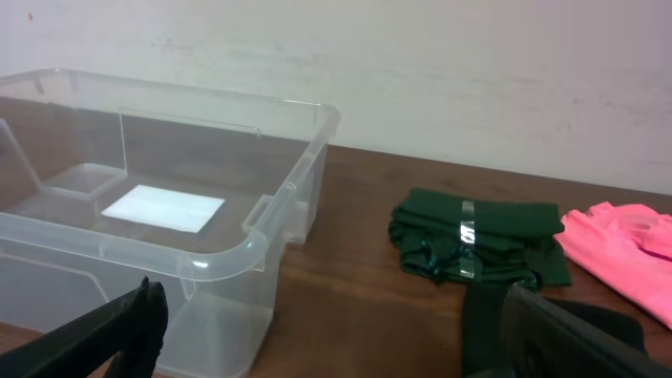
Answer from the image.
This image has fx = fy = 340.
1. From where this photo was taken, how far away is point [188, 224] (cm)? Tell me briefly.
Looking through the camera, point [188, 224] is about 37.6 cm away.
2. How far back from the lens is point [427, 143] (cm)? Tell me briefly.
The range from the camera to point [427, 143] is 59.7 cm.
3. depth of point [511, 314]
(in cm) Tell me briefly.
In this image, the depth of point [511, 314] is roughly 9.1 cm.
4. Find the real distance, not the image one, between point [188, 224] and point [469, 261]. (in cm) Tell me briefly.
A string stretched from point [188, 224] to point [469, 261] would measure 29.9 cm.
5. Which has more distance from the camera: point [44, 133] or point [469, 261]? Tell me briefly.
Of the pair point [469, 261] and point [44, 133], the one farther out is point [44, 133].
6. please estimate depth for point [274, 360]
(in cm) Tell me briefly.
The distance from the camera to point [274, 360] is 26.1 cm.
7. What's the depth of point [617, 60] in this frame (cm)? Tell me briefly.
The distance between the lens and point [617, 60] is 49.0 cm.
